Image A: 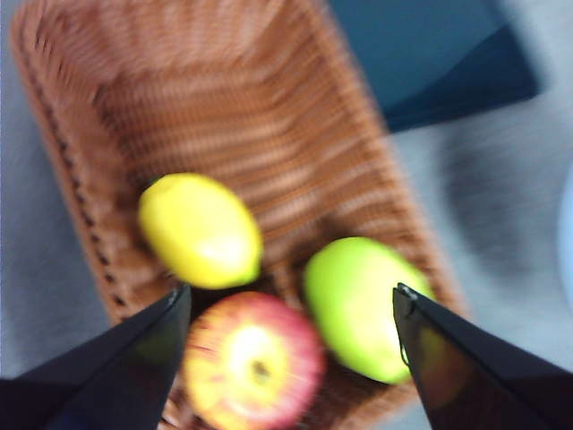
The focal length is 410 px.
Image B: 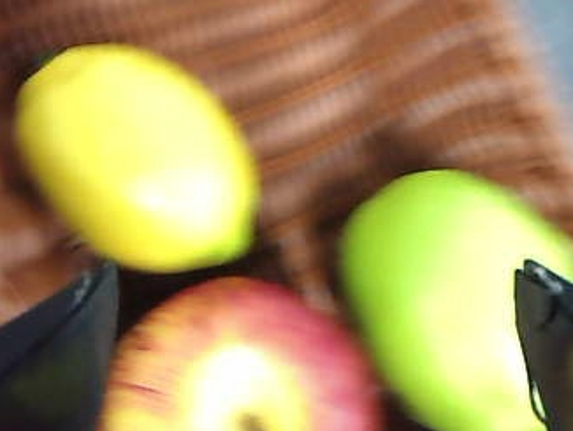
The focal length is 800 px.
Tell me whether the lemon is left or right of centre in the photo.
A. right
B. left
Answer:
B
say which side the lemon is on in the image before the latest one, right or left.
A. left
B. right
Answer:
A
